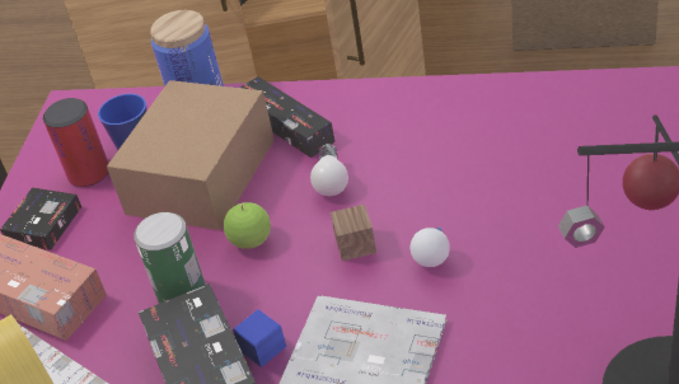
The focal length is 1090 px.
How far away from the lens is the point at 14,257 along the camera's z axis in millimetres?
1438

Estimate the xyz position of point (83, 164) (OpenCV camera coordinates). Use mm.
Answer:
(-373, -40, 1577)

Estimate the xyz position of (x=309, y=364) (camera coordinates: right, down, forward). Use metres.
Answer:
(-0.035, 0.204, 1.290)

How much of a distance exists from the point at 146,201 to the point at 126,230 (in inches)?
2.13

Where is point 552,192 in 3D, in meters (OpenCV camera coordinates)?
(0.281, 0.001, 1.462)

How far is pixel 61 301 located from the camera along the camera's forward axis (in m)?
1.364

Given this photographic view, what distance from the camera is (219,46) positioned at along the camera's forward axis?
2.475 m

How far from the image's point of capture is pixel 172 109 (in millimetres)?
1561

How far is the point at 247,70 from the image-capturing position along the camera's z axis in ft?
8.282

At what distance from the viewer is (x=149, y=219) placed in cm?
135.0

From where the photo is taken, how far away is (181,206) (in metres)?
1.490

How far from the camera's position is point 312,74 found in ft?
9.278

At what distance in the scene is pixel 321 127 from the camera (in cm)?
157.1
